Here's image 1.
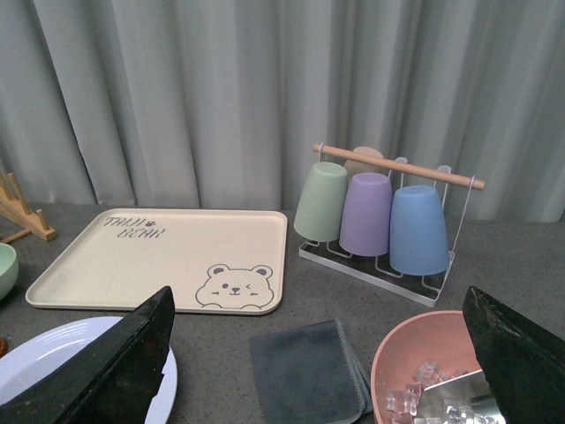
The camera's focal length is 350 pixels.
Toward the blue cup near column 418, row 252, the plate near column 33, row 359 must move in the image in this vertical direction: up.
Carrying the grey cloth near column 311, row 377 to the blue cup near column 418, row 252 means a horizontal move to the right in the frame.
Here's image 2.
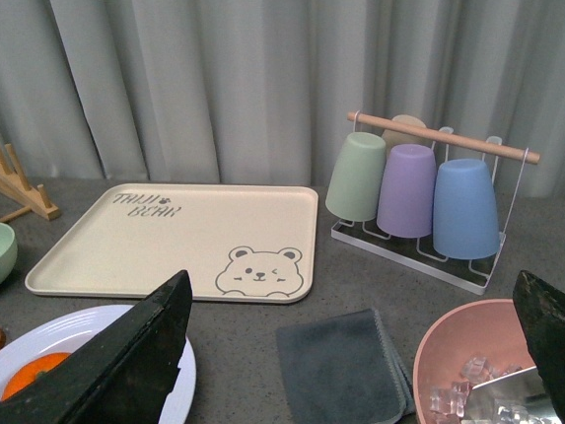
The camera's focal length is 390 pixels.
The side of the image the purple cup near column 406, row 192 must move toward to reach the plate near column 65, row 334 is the left.
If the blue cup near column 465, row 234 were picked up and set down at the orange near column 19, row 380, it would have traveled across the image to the left.
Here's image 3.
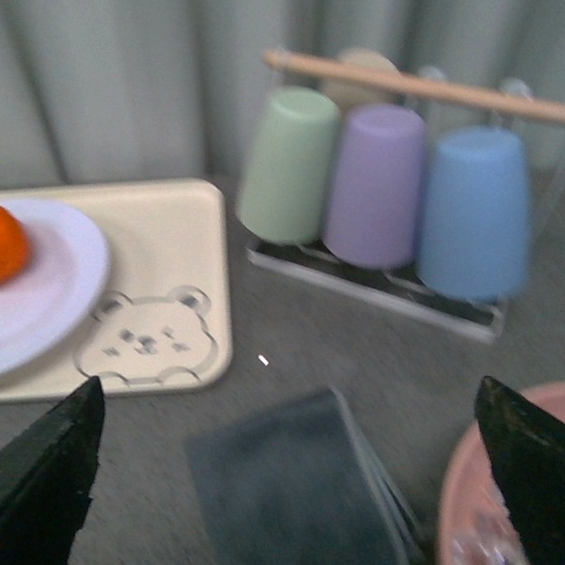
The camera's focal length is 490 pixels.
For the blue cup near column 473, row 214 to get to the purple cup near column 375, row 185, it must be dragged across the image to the left.
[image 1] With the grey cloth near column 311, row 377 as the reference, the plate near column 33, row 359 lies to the left in the picture.
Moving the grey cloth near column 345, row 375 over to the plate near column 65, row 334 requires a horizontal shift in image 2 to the left.
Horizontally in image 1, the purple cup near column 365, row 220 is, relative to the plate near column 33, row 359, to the right.
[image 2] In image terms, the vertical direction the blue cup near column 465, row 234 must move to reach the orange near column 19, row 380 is down.
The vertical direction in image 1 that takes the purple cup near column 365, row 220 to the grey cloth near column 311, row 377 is down.
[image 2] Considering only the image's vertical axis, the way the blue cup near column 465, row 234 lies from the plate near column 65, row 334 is up.
